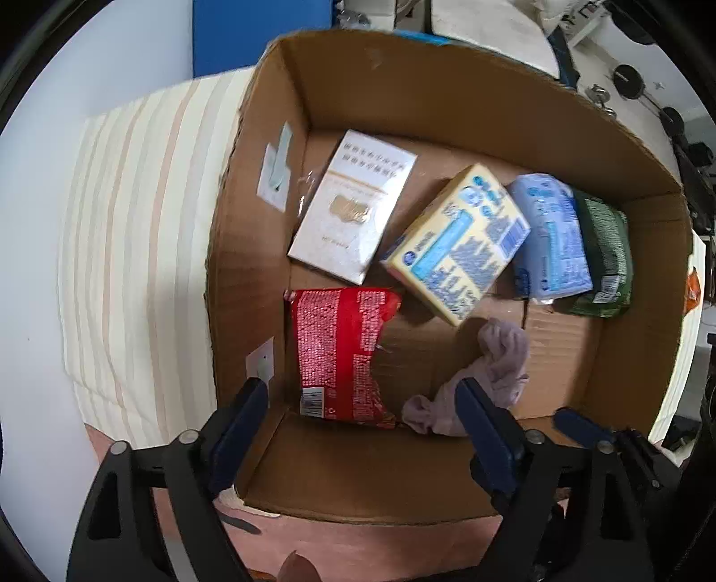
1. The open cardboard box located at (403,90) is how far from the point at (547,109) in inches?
3.6
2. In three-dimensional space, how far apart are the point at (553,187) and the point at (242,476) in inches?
11.1
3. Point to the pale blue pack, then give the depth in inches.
(551,237), 6.3 in
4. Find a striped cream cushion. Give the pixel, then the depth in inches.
(134,251), 7.9 in
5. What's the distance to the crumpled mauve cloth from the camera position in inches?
6.8
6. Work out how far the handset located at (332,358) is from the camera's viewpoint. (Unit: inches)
not in view
